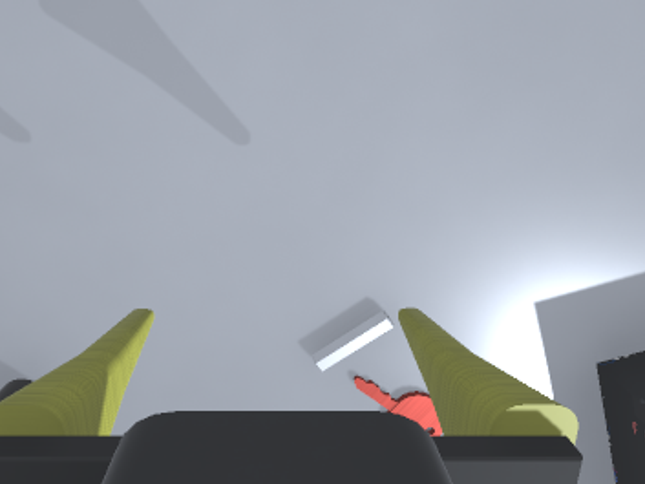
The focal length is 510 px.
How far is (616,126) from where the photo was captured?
0.198 m

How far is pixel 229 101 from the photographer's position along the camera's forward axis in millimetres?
184

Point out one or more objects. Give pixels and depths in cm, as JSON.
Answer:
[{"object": "key", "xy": [404, 404], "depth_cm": 22.2}]

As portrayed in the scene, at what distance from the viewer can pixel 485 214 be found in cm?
20.4

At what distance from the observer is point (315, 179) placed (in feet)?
0.640

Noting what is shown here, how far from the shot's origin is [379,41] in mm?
183
